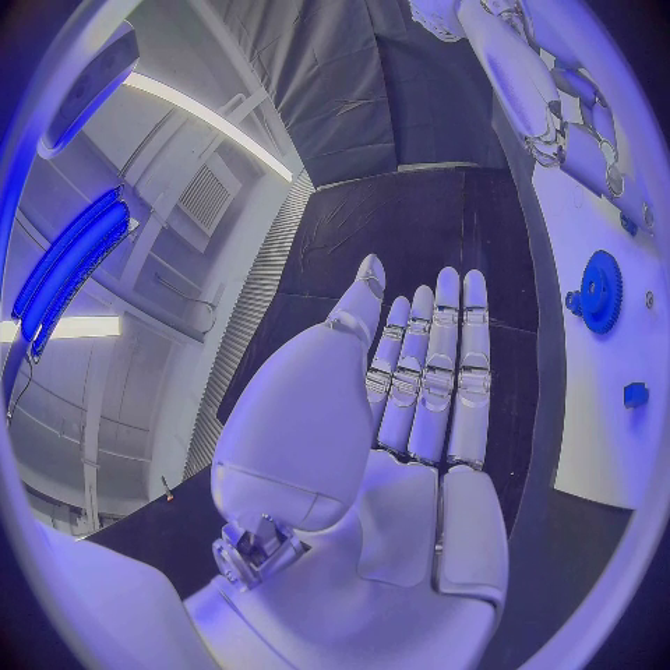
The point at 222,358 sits 3.9 feet from the camera.
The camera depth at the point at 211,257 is 5.1 feet.
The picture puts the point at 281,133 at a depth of 6.0 feet.
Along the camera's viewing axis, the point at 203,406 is 3.8 feet out.
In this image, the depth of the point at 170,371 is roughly 4.3 feet.
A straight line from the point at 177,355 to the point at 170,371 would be 0.5 feet long.
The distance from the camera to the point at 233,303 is 4.4 feet.
